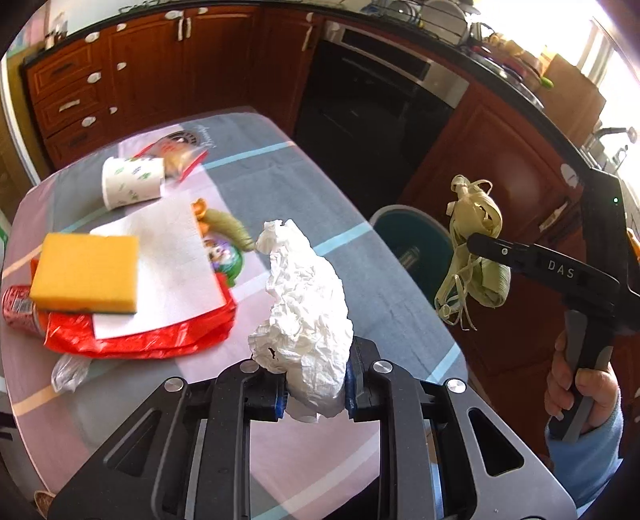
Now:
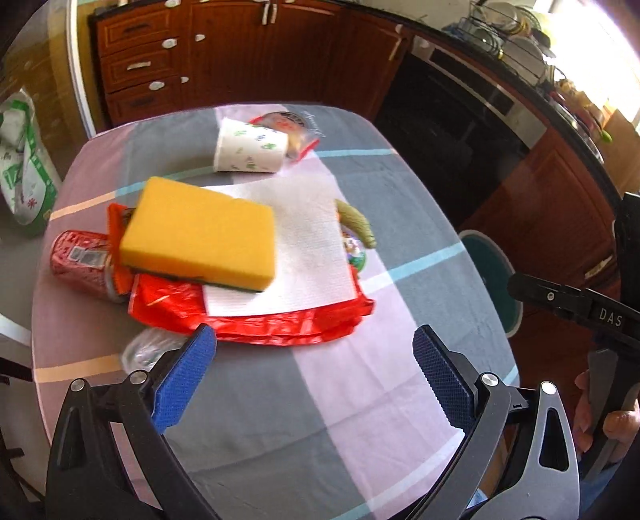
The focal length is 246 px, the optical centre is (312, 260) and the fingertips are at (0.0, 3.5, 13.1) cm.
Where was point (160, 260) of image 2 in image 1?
[55, 301]
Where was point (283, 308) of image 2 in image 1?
[158, 324]
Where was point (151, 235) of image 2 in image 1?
[49, 282]
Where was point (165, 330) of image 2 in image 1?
[73, 354]
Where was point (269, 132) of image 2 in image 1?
[145, 162]
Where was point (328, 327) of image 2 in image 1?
[199, 336]
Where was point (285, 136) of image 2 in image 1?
[160, 161]
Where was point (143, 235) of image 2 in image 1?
[44, 283]
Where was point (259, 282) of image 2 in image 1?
[126, 305]
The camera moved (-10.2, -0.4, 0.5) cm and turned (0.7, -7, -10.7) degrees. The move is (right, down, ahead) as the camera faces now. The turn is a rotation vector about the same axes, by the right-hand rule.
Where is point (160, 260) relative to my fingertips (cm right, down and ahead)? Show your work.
Match in image 1: (55, 301)
Lens distortion: too large to triangulate
Estimated depth ≈ 13.4 cm
Right of the camera ≈ -9.6 cm
Down from the camera ≈ 0.1 cm
From the fingertips = (right, down, depth) - fingertips = (-9.6, 0.1, 13.4) - (0.0, 3.5, 13.1) = (-9.6, -3.4, 0.3) cm
Between the fingers? no
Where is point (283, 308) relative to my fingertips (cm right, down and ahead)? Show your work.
Match in image 1: (158, 324)
Lens distortion: too large to triangulate
Estimated depth ≈ 20.0 cm
Right of the camera ≈ -2.5 cm
Down from the camera ≈ 4.0 cm
From the fingertips = (right, down, depth) - fingertips = (-2.5, 4.0, 20.0) - (0.0, 3.5, 13.1) = (-2.5, 0.5, 6.9) cm
Between the fingers? no
